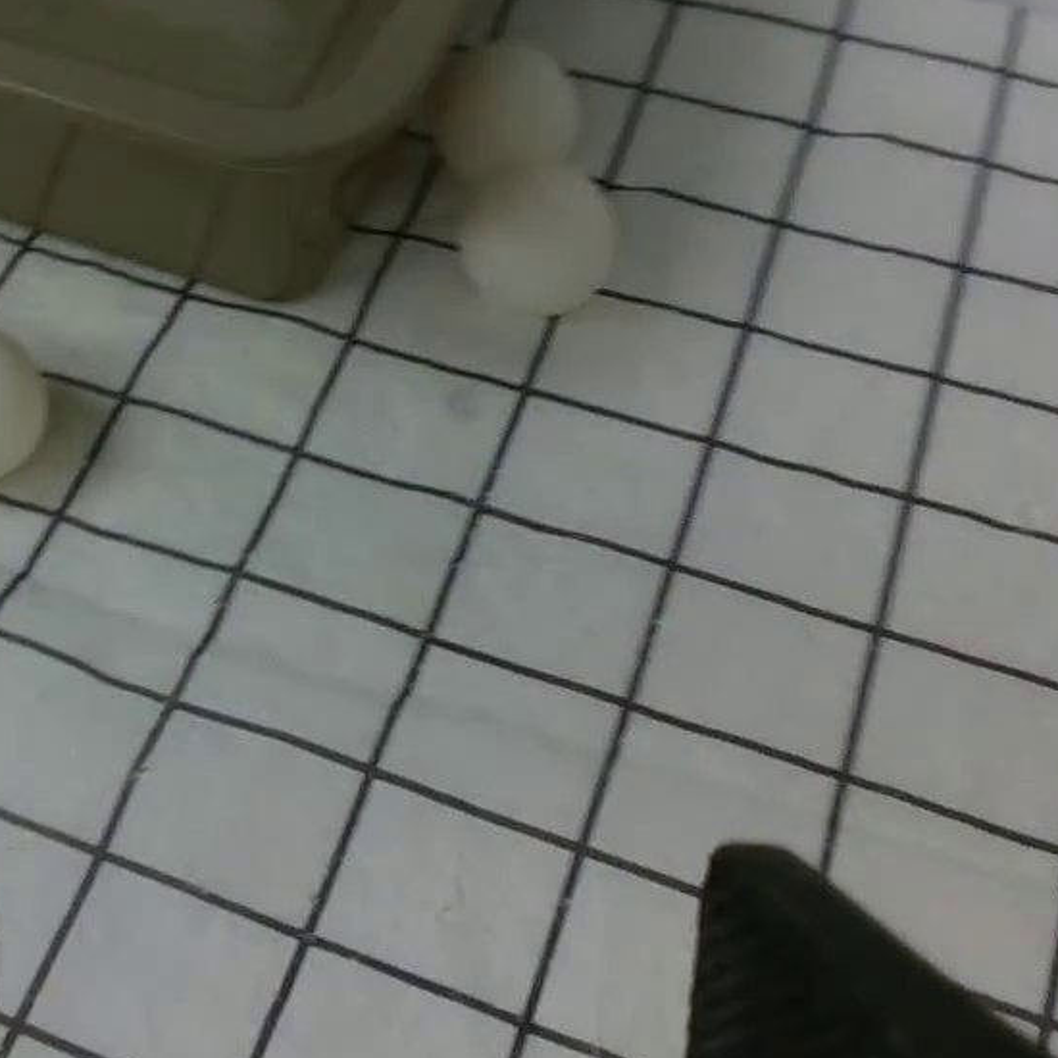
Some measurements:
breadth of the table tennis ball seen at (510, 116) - 3.9 centimeters
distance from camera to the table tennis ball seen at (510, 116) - 49.2 centimeters
